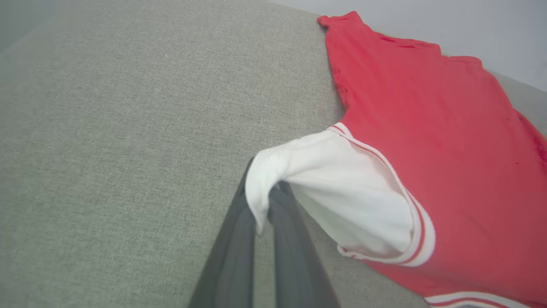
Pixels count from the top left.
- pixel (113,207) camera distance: 14.8cm
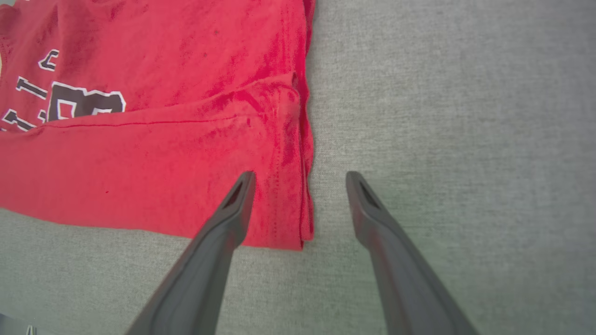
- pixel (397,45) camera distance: 13.3cm
